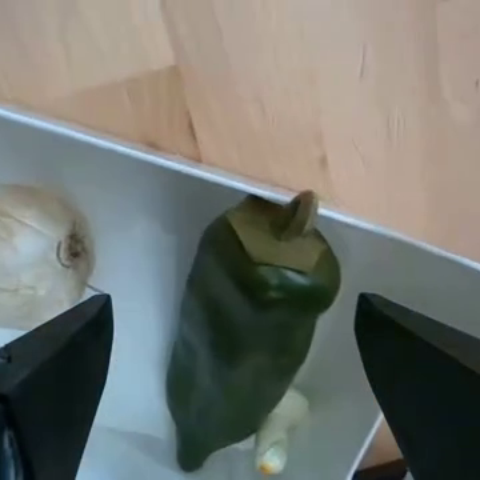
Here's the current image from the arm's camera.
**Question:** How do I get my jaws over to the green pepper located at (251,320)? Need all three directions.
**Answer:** Looks like 0.2 cm right, 0.3 cm down and 0.2 cm forward.

